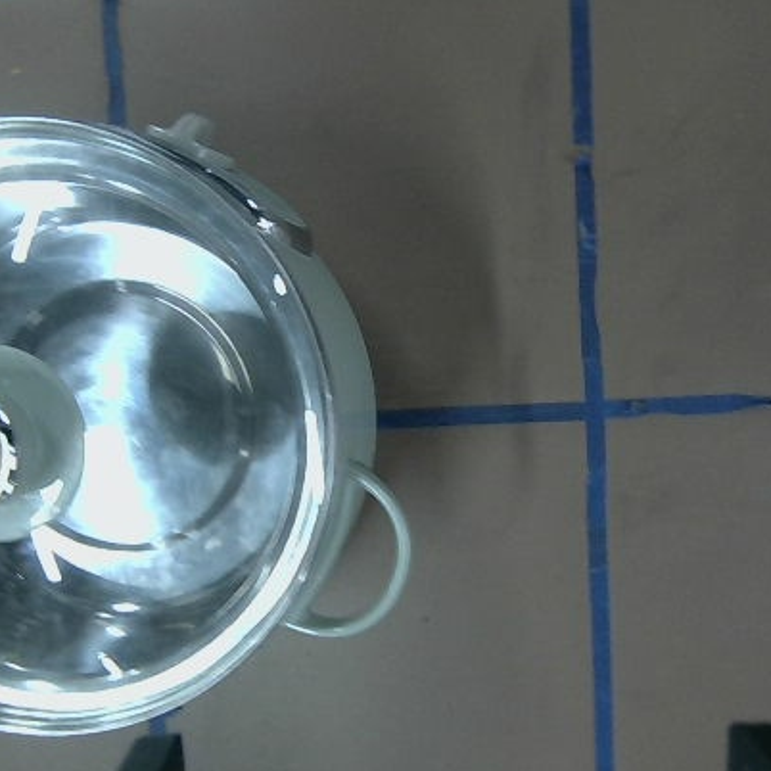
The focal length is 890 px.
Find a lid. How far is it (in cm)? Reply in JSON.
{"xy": [48, 420], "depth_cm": 30.9}
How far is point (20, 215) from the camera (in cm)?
38.5
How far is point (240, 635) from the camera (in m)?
0.349
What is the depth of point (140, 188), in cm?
34.8
